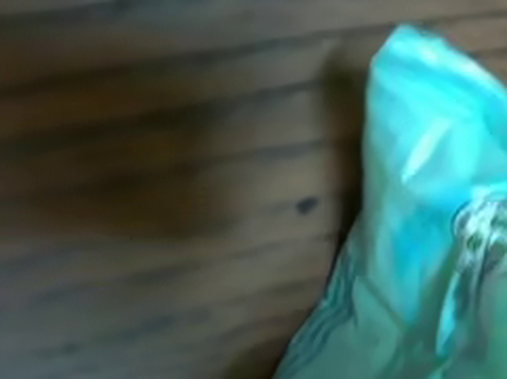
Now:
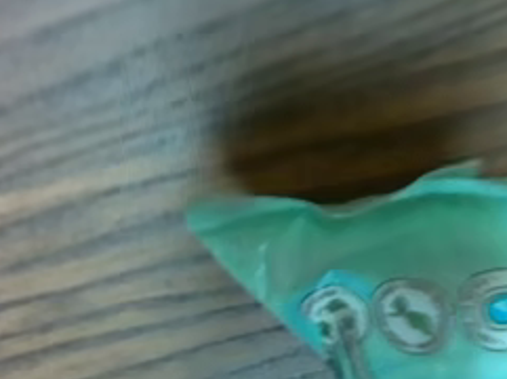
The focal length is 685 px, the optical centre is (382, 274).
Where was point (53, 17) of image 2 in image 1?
[150, 259]
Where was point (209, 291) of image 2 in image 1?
out of view
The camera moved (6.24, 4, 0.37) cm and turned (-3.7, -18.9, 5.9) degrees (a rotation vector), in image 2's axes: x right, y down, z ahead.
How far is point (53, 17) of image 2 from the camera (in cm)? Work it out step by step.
In image 1: (150, 259)
Lens distortion: small
Corrected for the turn = (150, 259) rotated by (3.7, 18.9, -5.9) degrees = (381, 228)
Parallax in x = 381 - 53 = 328 px
Pixels from centre = 381 - 382 = -1 px
Depth = (focal length · move right - pixels from centre · move ahead) / parallax = (685 · 6.24 - (-1) · 0.37) / 328 = (4274.4 - (-0.37)) / 328 = 4274.77 / 328 = 13.0 cm
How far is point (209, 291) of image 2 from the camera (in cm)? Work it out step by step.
In image 1: out of view, so can't triangulate
Estimated depth ≈ 15.1 cm
